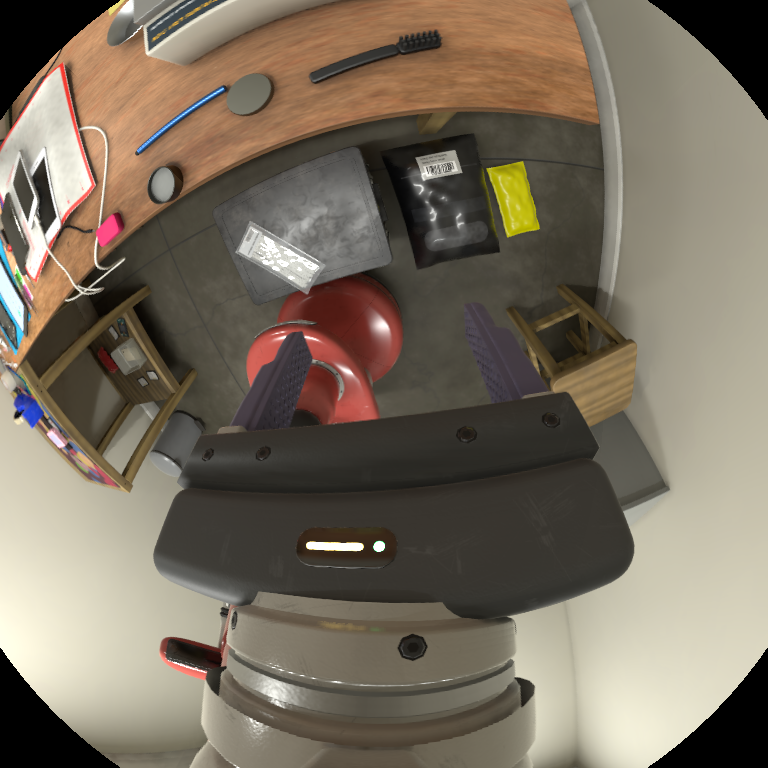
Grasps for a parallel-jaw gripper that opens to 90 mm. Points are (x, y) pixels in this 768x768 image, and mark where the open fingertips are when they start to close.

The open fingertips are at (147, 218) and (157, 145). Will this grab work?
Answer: No

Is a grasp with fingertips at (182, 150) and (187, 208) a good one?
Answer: No

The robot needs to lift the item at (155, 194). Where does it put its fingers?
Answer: [[167, 212], [168, 155]]

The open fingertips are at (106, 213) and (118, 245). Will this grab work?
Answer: Yes

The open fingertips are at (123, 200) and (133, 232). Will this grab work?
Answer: No

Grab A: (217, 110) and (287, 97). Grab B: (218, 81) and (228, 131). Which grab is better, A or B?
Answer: A

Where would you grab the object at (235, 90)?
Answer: [[230, 124], [275, 67]]

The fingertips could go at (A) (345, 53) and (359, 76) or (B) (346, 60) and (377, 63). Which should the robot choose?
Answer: A

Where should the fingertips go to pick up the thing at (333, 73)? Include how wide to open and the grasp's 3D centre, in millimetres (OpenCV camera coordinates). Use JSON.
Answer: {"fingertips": [[390, 31], [406, 69]], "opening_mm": 45, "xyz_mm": [11, -261, 104]}

